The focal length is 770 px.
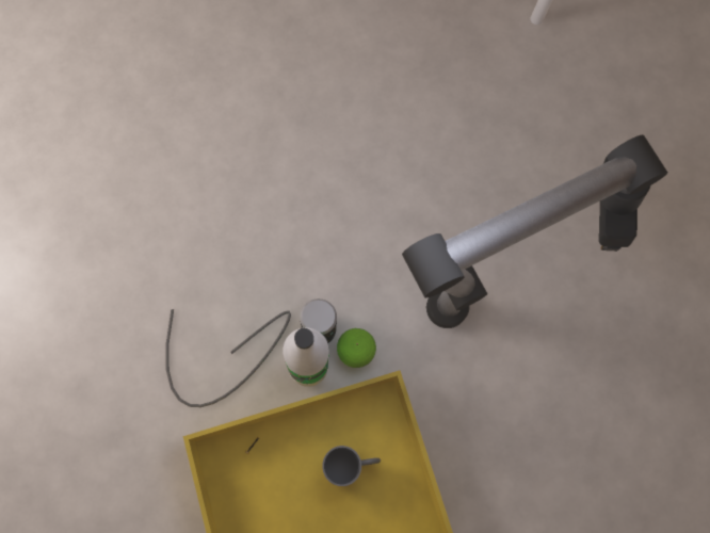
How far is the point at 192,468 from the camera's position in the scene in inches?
52.06

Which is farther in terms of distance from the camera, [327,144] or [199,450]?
[327,144]

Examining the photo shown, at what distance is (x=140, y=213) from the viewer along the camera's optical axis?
4.993 feet

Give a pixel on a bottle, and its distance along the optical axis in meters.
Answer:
(306,356), 1.224 meters

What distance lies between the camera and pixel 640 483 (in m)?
1.417

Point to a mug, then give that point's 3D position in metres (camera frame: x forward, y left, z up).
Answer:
[344, 465], at (1.399, 0.019, -0.362)

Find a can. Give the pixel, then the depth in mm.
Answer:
(320,318), 1354 mm

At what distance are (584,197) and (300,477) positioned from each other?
2.335 ft

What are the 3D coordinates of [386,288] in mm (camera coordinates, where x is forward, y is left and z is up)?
(1499, -61, -43)

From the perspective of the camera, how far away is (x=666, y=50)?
1.667 meters

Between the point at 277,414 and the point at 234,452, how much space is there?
0.111 metres

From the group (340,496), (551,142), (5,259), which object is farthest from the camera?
(551,142)

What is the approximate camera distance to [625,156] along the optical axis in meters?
1.120

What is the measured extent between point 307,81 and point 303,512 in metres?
0.865

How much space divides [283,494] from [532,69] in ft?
3.314

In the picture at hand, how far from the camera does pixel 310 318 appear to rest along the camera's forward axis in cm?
135.3

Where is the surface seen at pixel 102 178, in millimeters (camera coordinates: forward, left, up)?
(1539, 509, 177)

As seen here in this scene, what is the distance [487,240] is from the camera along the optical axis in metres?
1.034

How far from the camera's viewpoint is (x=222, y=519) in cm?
137.0

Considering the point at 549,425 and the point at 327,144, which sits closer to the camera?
the point at 549,425
